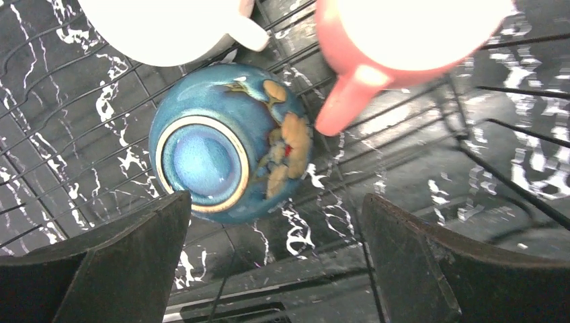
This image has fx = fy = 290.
Operator: Would nudging the camera leftward bring the pink mug closer to the middle of the view?
(A) yes
(B) no
Robot: B
Operator: Spin the picture half a turn in its own plane. Which side of the pink mug is the white cup on then, left or right?
(A) left
(B) right
Robot: B
Operator: Want the white cup closer to the image centre? Push it from which side, left or right?
(A) right
(B) left
Robot: B
Operator: If someone wrongly assumed the pink mug and the white cup were equally far from the camera, would they overestimate or underestimate how big the white cup is compared with the pink mug?
(A) underestimate
(B) overestimate
Robot: A
